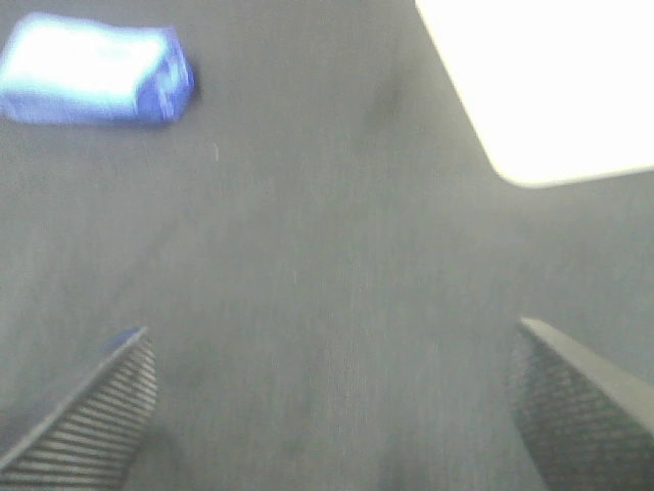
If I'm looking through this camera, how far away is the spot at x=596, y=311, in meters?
0.382 m

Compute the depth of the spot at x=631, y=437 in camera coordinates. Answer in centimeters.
7.6 cm

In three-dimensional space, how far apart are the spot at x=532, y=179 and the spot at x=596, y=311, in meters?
0.124 m

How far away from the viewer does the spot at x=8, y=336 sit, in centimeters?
38.2 cm

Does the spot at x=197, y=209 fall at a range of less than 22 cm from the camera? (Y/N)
N

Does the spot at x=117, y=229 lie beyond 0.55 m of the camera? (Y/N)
N

